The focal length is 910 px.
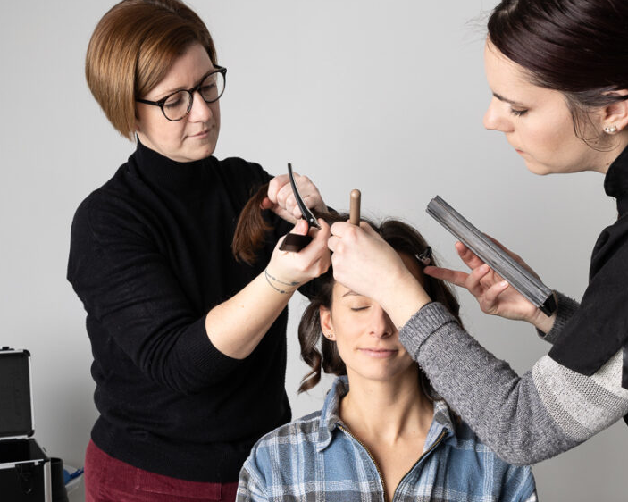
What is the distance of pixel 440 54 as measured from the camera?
2906 millimetres

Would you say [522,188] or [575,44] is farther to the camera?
[522,188]

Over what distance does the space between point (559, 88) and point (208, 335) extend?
0.65m

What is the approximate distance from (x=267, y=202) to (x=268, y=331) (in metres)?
0.26

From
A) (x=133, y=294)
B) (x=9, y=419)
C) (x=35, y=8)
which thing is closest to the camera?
(x=133, y=294)

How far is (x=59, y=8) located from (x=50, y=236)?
821 mm

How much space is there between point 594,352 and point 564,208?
1885mm

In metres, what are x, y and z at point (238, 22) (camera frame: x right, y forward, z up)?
(-0.26, 3.08, 0.77)

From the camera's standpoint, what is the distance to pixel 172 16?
1.56m

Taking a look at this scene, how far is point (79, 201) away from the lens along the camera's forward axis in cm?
325

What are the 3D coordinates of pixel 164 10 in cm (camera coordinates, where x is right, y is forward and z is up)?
(-26, 157, 42)

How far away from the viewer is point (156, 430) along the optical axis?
166cm

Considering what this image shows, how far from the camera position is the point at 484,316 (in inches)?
117

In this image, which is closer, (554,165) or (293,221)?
(554,165)

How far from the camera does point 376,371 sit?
5.18 ft

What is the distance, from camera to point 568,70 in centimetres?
108

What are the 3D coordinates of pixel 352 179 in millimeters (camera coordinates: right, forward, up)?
(125, 2995, 236)

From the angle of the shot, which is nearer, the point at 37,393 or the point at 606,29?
the point at 606,29

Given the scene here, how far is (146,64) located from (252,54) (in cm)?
159

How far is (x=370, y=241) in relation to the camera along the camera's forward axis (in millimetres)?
1300

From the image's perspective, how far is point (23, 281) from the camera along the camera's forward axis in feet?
11.0

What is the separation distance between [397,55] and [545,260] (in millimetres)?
801

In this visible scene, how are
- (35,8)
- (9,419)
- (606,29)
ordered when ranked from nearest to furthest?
1. (606,29)
2. (9,419)
3. (35,8)
